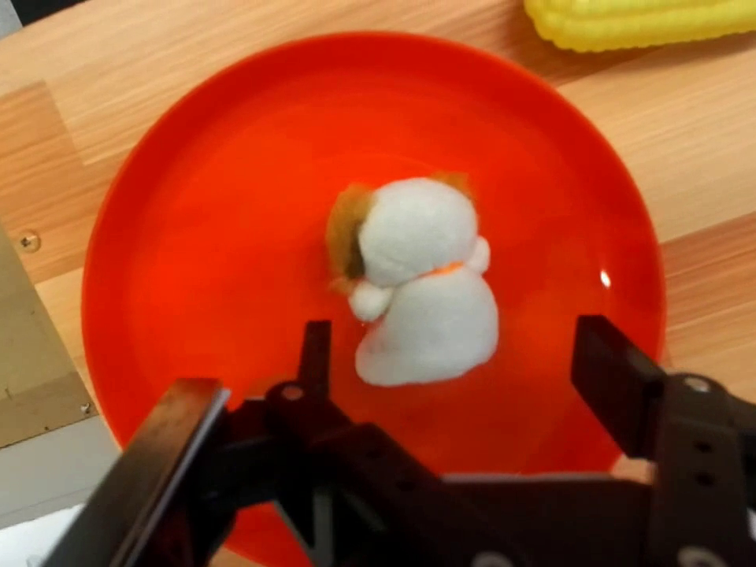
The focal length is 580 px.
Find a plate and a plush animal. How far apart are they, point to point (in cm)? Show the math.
Plate: at (227, 212), depth: about 19.5 cm
Plush animal: at (437, 335), depth: about 17.2 cm
Offset in the image plane: about 7.9 cm
Depth offset = 19.5 - 17.2 = 2.3 cm
Total distance = sqrt(offset in the image plane^2 + depth offset^2) = sqrt(7.9^2 + 2.3^2) = 8.2 cm
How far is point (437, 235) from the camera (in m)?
0.167
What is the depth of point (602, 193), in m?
0.177
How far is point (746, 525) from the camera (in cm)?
7.7
